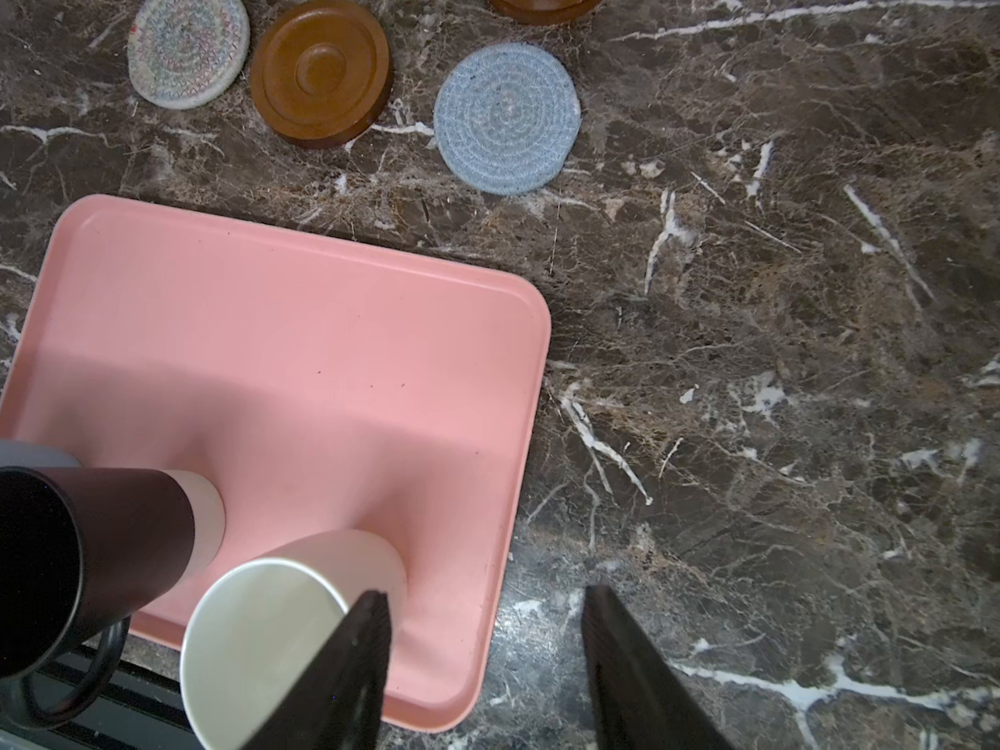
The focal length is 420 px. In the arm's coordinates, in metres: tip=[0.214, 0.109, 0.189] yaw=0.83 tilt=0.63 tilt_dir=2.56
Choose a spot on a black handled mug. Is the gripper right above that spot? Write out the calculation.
Black handled mug: at (52, 550)
Where the gripper would land: (516, 503)
Gap right in the picture: about -0.270 m
Gap up in the picture: about -0.022 m
Picture right, in the arm's axes = (cos(yaw), sin(yaw)) = (cos(0.83), sin(0.83)) = (0.675, 0.738)
Picture up, in the arm's axes = (-sin(yaw), cos(yaw)) = (-0.738, 0.675)
Move = gap right * picture right + gap up * picture up = -0.270 * (0.675, 0.738) + (-0.022) * (-0.738, 0.675) = (-0.166, -0.214) m
New position = tip + move = (0.214, 0.109) + (-0.166, -0.214) = (0.048, -0.105) m
Distance to move = sqrt((-0.166)^2 + (-0.214)^2) = 0.271 m
Lined up (within 0.02 m)? 0.271 >= 0.02, so no
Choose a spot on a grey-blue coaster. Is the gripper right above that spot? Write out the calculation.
Grey-blue coaster: at (506, 110)
Where the gripper would land: (516, 503)
Gap right in the picture: about -0.002 m
Gap up in the picture: about 0.253 m
Picture right, in the arm's axes = (cos(yaw), sin(yaw)) = (cos(0.83), sin(0.83)) = (0.675, 0.738)
Picture up, in the arm's axes = (-sin(yaw), cos(yaw)) = (-0.738, 0.675)
Move = gap right * picture right + gap up * picture up = -0.002 * (0.675, 0.738) + 0.253 * (-0.738, 0.675) = (-0.188, 0.169) m
New position = tip + move = (0.214, 0.109) + (-0.188, 0.169) = (0.026, 0.278) m
Distance to move = sqrt((-0.188)^2 + 0.169^2) = 0.253 m
Lined up (within 0.02 m)? 0.253 >= 0.02, so no
